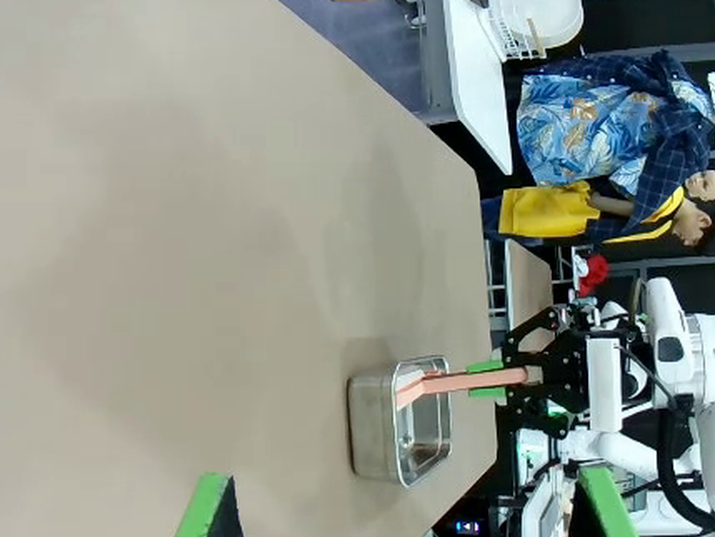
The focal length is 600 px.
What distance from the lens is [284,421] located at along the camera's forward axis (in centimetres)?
48.3

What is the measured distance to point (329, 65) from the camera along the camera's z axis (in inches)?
24.64

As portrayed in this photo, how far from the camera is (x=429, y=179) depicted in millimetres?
908

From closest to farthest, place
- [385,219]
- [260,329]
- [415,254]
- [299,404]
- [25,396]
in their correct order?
[25,396] → [260,329] → [299,404] → [385,219] → [415,254]

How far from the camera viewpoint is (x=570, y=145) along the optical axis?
1806 mm

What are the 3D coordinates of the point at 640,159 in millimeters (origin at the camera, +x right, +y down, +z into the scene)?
(854, -346, 1686)

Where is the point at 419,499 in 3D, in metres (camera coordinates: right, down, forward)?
(0.077, 0.296, 0.737)

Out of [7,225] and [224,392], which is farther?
[224,392]

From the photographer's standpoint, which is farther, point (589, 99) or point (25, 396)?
point (589, 99)

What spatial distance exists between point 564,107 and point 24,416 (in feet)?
5.843

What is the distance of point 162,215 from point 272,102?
0.602 feet

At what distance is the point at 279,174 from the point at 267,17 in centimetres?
14.8

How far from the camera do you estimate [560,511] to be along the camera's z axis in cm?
251.5

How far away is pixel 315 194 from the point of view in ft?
1.885

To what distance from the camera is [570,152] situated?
181.8 centimetres

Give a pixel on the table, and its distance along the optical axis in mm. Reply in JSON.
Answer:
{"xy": [119, 242], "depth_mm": 342}

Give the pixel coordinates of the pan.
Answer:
(400, 426)

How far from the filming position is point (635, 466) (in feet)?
6.257

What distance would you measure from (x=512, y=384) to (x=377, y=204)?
0.262 meters
